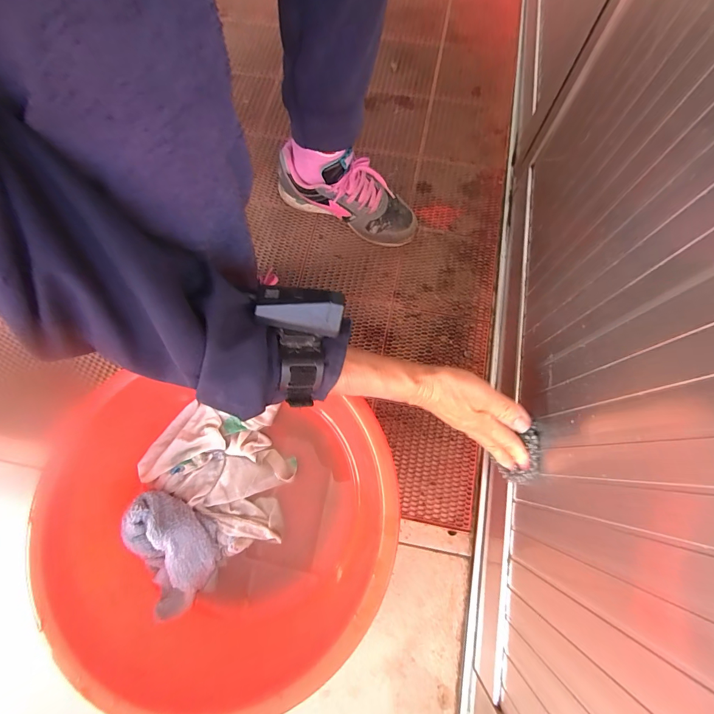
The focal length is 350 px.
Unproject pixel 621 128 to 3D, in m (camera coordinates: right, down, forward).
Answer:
(0.233, -0.201, 0.309)

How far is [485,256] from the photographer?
570 mm

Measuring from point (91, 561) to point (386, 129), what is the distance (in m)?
0.78

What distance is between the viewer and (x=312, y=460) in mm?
462

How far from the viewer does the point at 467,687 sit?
0.40 m

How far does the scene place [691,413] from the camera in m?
0.31

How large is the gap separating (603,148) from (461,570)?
493 mm

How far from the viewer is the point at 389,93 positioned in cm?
67.3

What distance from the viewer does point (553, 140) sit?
462 millimetres

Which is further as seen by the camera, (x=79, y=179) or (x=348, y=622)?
(x=348, y=622)

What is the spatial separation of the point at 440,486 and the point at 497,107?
0.69 metres

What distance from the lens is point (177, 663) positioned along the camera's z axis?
35.6 cm

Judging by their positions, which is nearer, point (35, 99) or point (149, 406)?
point (35, 99)

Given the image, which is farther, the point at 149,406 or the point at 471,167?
the point at 471,167

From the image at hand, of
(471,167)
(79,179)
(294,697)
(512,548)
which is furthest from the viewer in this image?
(471,167)

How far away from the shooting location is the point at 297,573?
409 millimetres

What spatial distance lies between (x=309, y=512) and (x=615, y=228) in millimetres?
435

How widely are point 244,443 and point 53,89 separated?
1.292ft

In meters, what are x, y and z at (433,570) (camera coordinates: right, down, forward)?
(0.097, 0.270, 0.443)

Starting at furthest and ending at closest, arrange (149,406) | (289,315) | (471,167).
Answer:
(471,167) → (149,406) → (289,315)

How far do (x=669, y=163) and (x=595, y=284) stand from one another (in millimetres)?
96

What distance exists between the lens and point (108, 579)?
1.280ft

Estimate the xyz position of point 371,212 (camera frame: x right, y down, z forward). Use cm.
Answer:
(2.2, -21.8, 52.7)
